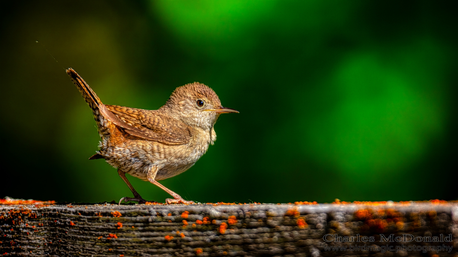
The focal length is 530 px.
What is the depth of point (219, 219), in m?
0.158
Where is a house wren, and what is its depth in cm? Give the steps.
Position in the image: (155, 134)
Opposite edges: (102, 138), (238, 112)
Size in the image = √((238 − 102)² + (138 − 112)²) = 138 px
Physical size ≈ 7.2 cm
Depth = focal length × physical size ÷ size in the image = 530 × 7.2 ÷ 138 = 27.7 cm
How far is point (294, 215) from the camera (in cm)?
15.6
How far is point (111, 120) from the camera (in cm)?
26.7
